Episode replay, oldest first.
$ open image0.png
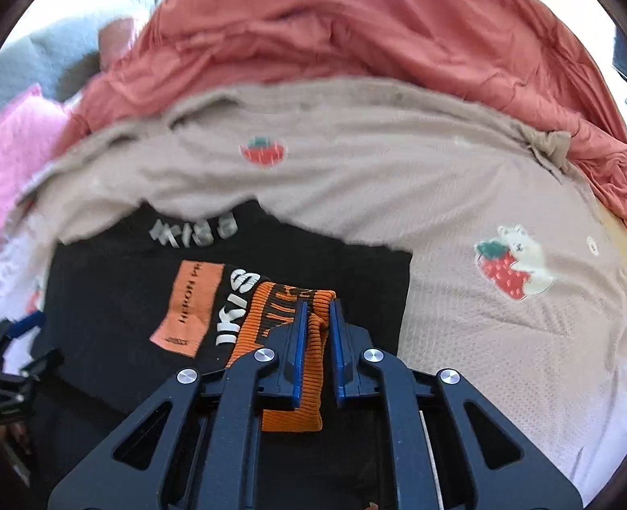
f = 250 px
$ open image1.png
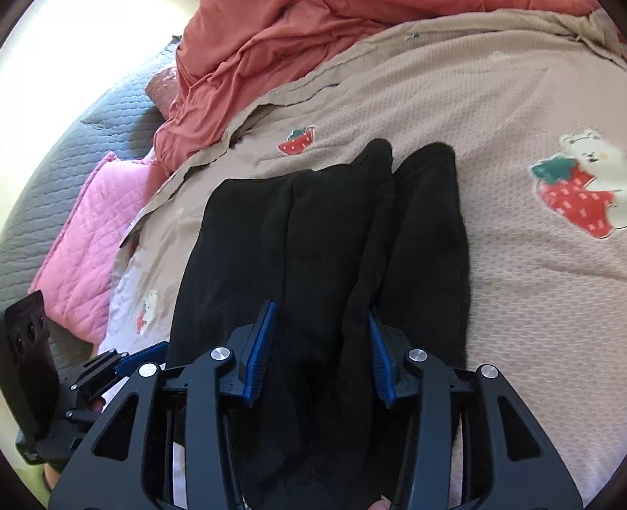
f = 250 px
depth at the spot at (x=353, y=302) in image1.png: 109 millimetres
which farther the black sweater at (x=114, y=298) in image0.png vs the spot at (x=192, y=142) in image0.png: The spot at (x=192, y=142) in image0.png
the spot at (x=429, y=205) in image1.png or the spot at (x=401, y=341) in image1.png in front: The spot at (x=401, y=341) in image1.png
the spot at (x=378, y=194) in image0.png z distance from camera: 238 millimetres
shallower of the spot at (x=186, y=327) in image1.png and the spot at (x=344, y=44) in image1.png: The spot at (x=186, y=327) in image1.png
